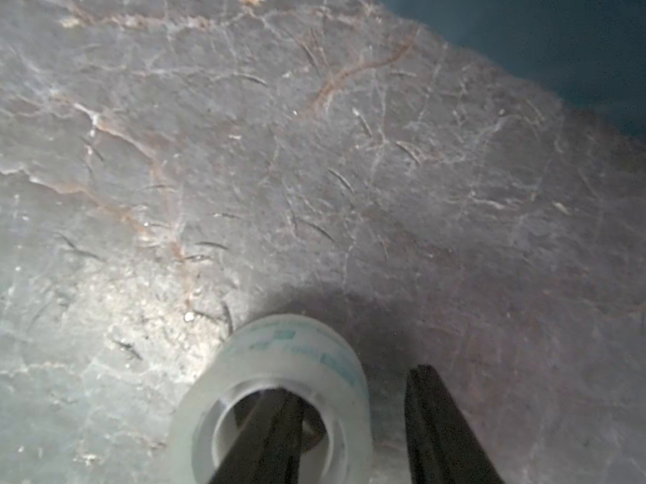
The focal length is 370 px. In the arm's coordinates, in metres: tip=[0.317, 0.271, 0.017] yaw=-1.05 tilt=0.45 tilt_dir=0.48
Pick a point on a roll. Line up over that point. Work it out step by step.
Roll: at (283, 352)
Going straight down, the gripper lands at: (358, 402)
Gap right in the image: about -0.016 m
Gap up in the image: about 0.018 m
Image right, in the arm's axes = (cos(yaw), sin(yaw)) = (cos(-1.05), sin(-1.05)) = (0.498, -0.867)
Image up, in the arm's axes = (-sin(yaw), cos(yaw)) = (0.867, 0.498)
Move = gap right * image right + gap up * image up = -0.016 * (0.498, -0.867) + 0.018 * (0.867, 0.498) = (0.008, 0.023) m
New position = tip + move = (0.317, 0.271) + (0.008, 0.023) = (0.325, 0.294) m
Length of the move = sqrt(0.008^2 + 0.023^2) = 0.024 m
Already lined up (within 0.02 m)? 0.024 >= 0.02, so no
